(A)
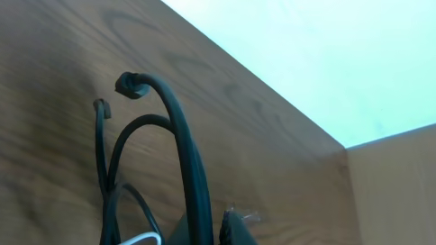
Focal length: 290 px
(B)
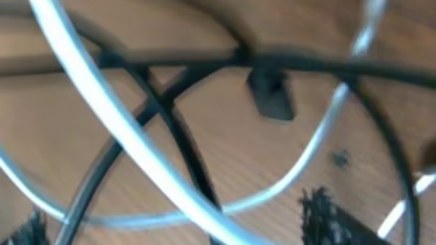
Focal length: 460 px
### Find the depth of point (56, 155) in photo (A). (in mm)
It's 286 millimetres away.

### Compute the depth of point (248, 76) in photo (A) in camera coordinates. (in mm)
Somewhere near 628 millimetres.

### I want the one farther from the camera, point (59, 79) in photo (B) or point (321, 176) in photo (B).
point (59, 79) in photo (B)

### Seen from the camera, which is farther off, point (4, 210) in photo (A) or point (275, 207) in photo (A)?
The farther one is point (275, 207) in photo (A).

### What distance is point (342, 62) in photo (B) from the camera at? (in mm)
Maybe 235 millimetres.

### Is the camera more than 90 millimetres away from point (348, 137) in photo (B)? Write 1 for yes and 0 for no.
1

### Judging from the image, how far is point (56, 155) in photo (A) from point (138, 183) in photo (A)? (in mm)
Estimated: 98 millimetres.

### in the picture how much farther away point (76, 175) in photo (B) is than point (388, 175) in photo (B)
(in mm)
Around 139 millimetres deeper.

